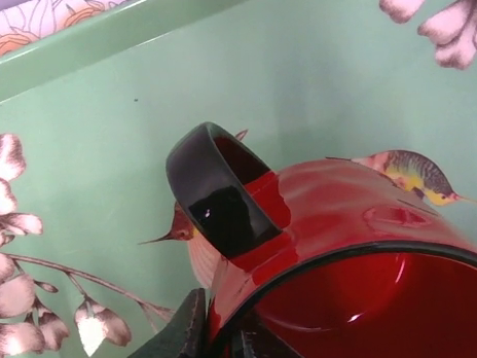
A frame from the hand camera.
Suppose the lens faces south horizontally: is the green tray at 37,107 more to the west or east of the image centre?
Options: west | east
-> east
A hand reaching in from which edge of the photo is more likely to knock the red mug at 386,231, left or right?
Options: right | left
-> right
